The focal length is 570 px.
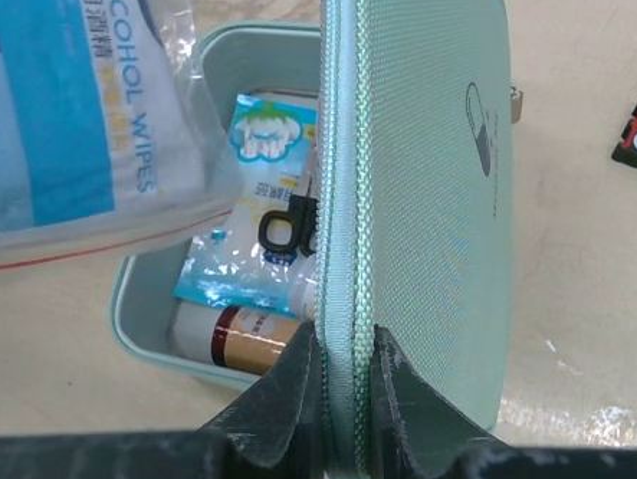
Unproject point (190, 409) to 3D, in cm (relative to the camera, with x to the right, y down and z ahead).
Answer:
(-9.3, 12.4, 41.1)

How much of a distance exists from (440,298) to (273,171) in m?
0.29

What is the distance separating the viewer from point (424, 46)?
0.554 feet

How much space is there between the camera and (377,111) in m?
0.13

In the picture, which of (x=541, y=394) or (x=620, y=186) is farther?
(x=620, y=186)

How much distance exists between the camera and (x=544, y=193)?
0.42m

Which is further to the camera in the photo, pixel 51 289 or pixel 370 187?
pixel 51 289

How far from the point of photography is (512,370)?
0.38 metres

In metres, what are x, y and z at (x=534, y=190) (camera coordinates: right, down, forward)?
(0.163, -0.037, 0.421)

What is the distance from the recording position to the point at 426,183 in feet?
0.54

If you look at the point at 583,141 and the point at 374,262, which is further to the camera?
the point at 583,141

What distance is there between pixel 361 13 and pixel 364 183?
0.04 meters

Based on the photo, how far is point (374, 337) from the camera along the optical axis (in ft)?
0.41

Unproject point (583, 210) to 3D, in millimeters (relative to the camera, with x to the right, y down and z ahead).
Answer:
(195, -21, 407)

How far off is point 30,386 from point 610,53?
1.743 ft

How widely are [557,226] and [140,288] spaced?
296 mm

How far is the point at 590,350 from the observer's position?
1.211 feet

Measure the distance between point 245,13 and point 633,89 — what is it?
0.35m

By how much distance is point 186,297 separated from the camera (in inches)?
16.26

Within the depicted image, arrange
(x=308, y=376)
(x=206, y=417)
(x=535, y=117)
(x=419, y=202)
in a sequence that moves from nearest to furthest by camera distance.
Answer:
(x=308, y=376), (x=419, y=202), (x=206, y=417), (x=535, y=117)

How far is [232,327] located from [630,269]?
27.9 centimetres

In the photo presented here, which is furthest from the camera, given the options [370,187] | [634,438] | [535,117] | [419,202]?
[535,117]

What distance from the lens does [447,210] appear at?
18.1cm
